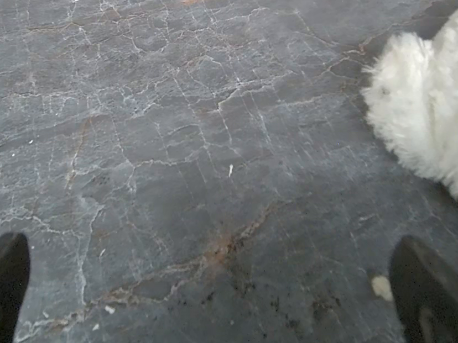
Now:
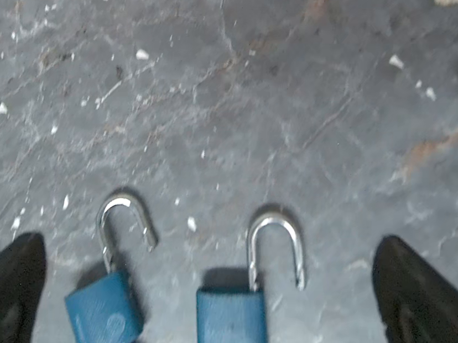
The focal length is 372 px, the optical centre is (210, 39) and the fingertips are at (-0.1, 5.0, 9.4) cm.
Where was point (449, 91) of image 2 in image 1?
out of view
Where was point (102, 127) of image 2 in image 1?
out of view
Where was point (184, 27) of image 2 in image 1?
[31, 240]
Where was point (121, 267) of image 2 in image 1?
out of view
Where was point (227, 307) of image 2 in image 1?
out of view
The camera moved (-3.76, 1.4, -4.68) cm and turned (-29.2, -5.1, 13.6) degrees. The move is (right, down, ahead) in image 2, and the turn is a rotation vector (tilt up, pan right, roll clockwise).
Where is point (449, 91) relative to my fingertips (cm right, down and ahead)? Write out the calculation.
Same point in image 1: out of view, so can't triangulate
Estimated depth ≈ 21.2 cm
Right of the camera ≈ 13.7 cm
Down from the camera ≈ 2.8 cm
Offset = (right, down, depth) − fingertips = (13.7, 2.8, 21.2) − (-0.1, 5.0, 9.4) = (13.8, -2.2, 11.8) cm
Would closing now pinch that exact spot? no
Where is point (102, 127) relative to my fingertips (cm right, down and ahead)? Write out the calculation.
Same point in image 1: out of view, so can't triangulate
Estimated depth ≈ 24.9 cm
Right of the camera ≈ -7.2 cm
Down from the camera ≈ 5.5 cm
Offset = (right, down, depth) − fingertips = (-7.2, 5.5, 24.9) − (-0.1, 5.0, 9.4) = (-7.1, 0.5, 15.5) cm
Would closing now pinch that exact spot? no
